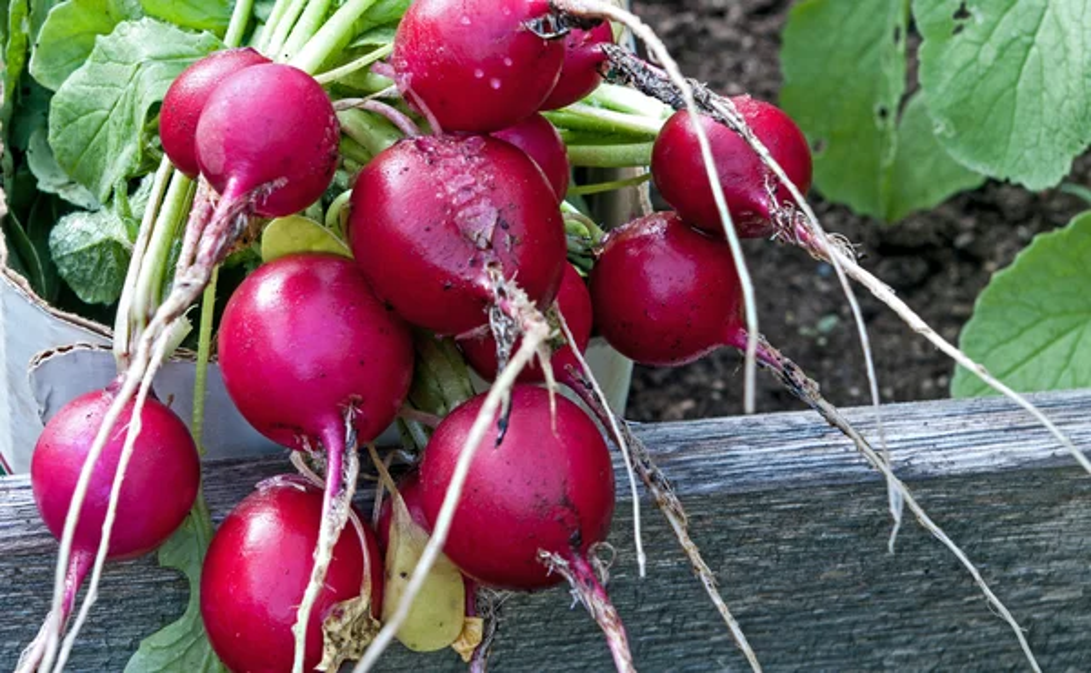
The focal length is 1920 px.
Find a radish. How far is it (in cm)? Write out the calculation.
Pixel: (457, 228)
Opposite edges: (351, 217), (566, 246)
Size in the image = √((566 − 351)² + (246 − 217)²) = 217 px
True size ≈ 3.4 cm
Depth = focal length × true size / size in the image = 1920 × 3.4 / 217 = 30.1 cm
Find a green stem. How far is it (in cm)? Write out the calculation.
Pixel: (204, 359)
Opposite edges: (200, 453), (215, 268)
Size in the image = √((215 − 200)² + (453 − 268)²) = 186 px
True size ≈ 3.2 cm
Depth = focal length × true size / size in the image = 1920 × 3.2 / 186 = 33.0 cm
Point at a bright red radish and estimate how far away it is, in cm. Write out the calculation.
Pixel: (137, 497)
Opposite edges: (28, 661), (155, 402)
Size in the image = √((155 − 28)² + (661 − 402)²) = 288 px
True size ≈ 4.6 cm
Depth = focal length × true size / size in the image = 1920 × 4.6 / 288 = 30.7 cm
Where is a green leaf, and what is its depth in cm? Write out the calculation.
Pixel: (119, 100)
Opposite edges: (68, 173), (170, 26)
Size in the image = √((170 − 68)² + (173 − 26)²) = 179 px
True size ≈ 3.4 cm
Depth = focal length × true size / size in the image = 1920 × 3.4 / 179 = 36.5 cm
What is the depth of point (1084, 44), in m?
0.459
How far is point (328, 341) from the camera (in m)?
0.306
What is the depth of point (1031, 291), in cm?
48.5
